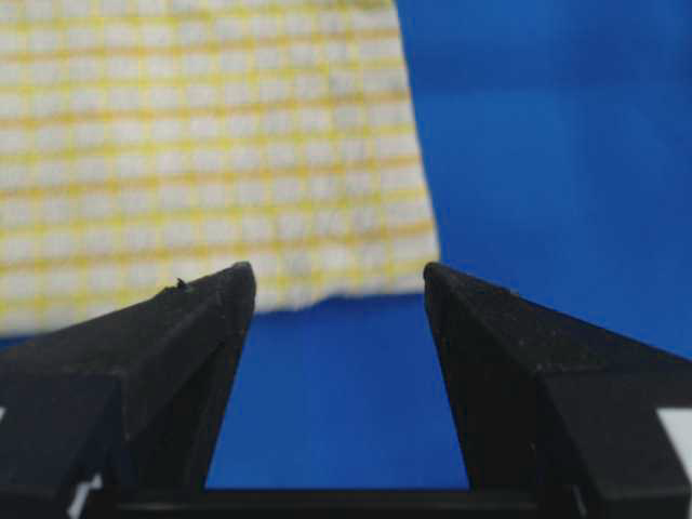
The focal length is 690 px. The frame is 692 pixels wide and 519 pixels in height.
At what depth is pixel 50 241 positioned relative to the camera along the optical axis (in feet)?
0.783

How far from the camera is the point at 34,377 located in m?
0.083

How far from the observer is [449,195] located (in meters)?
0.262

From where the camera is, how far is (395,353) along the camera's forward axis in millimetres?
252

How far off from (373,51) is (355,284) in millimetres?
90

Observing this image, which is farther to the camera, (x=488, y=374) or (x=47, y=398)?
(x=488, y=374)

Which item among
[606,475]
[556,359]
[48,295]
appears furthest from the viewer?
[48,295]

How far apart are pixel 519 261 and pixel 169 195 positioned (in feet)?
0.436

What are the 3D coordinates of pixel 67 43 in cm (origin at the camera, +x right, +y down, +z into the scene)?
(-9.7, -7.7, 25.0)

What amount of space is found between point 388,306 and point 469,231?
0.139ft

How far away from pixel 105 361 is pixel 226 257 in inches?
6.19

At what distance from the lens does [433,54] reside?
27.1cm

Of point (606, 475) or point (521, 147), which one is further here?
point (521, 147)

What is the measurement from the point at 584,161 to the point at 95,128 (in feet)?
0.614

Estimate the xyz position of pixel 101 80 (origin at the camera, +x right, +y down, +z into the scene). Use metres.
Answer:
(-0.085, -0.064, 0.250)

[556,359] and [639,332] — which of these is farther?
[639,332]

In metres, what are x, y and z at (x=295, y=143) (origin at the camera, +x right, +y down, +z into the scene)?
(-0.014, -0.041, 0.255)

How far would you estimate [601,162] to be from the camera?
0.899 ft

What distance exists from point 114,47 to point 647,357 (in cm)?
22.2

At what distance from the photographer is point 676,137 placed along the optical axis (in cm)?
28.0

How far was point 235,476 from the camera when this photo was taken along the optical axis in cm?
24.0

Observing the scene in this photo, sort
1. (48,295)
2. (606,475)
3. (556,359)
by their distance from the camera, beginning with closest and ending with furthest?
(606,475), (556,359), (48,295)

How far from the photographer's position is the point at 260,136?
0.254 meters
